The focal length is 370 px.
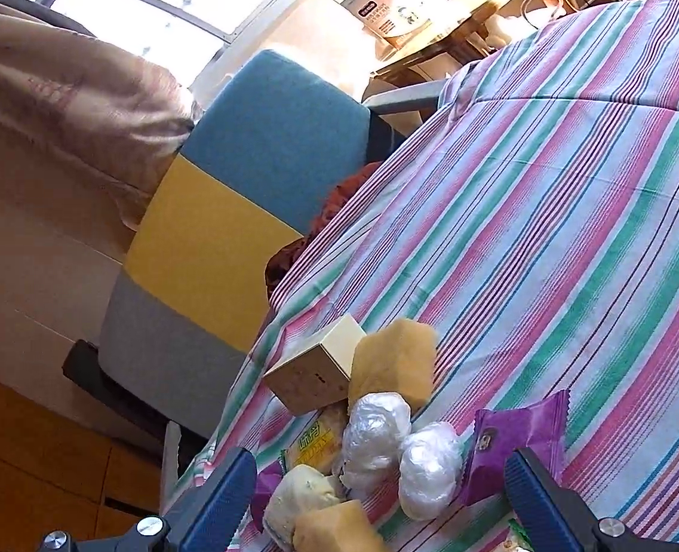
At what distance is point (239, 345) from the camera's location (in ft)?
3.359

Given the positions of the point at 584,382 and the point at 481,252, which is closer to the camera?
the point at 584,382

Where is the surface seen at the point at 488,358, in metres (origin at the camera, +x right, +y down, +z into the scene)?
(0.098, 0.052, 0.222)

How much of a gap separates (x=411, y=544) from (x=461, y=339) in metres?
0.148

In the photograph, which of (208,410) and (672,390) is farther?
(208,410)

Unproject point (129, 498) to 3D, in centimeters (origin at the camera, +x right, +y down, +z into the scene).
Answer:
(-88.7, 82.9, 110.4)

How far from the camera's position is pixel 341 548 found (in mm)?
173

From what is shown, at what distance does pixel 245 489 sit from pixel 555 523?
89mm

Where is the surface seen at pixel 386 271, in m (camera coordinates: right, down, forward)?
(0.049, -0.005, 0.381)

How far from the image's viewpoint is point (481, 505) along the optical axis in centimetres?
16.2

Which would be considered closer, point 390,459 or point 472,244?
point 390,459

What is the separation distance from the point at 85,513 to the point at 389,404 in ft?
4.739

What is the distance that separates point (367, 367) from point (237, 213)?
769mm

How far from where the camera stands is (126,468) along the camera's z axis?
4.048ft

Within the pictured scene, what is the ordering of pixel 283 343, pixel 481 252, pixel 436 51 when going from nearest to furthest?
pixel 481 252, pixel 283 343, pixel 436 51

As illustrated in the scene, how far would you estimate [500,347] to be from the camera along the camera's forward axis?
0.714 feet

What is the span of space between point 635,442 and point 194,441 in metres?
1.292

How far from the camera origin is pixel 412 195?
1.403 feet

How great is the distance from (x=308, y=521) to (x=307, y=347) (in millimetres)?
135

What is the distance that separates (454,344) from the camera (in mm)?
254

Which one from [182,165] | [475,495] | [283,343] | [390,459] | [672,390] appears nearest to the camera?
[672,390]

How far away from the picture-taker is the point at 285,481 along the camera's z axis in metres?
0.253

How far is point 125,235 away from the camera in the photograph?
1.133 m
